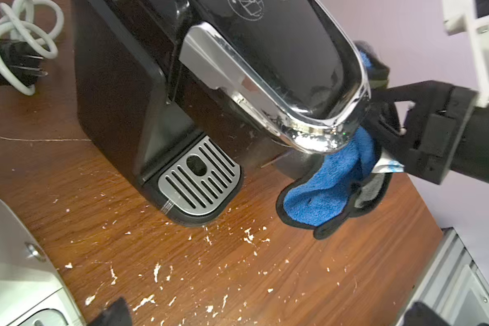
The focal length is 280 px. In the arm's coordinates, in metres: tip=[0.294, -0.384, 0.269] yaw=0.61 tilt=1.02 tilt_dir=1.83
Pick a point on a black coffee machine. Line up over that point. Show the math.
Black coffee machine: at (210, 8)
Spot straight below the gripper: (147, 294)
Offset right in the picture ~ -0.027 m (measured in the arm's xy plane; from this camera angle, the point appears right of the landing spot)
Offset up in the picture ~ 0.125 m
Picture right, in the arm's axes = (cos(yaw), sin(yaw)) = (cos(0.61), sin(0.61)) = (0.820, 0.573)
Picture up, in the arm's axes = (-sin(yaw), cos(yaw)) = (-0.573, 0.820)
Move = offset right * picture right + offset up * picture up = -0.027 * (0.820, 0.573) + 0.125 * (-0.573, 0.820) = (-0.094, 0.087) m
Goal = tip + move = (0.294, -0.384) + (-0.094, 0.087) = (0.200, -0.297) m
Distance to move = sqrt((-0.094)**2 + 0.087**2) = 0.128 m
Lined up before the move (within 0.02 m)? 0.128 >= 0.02, so no
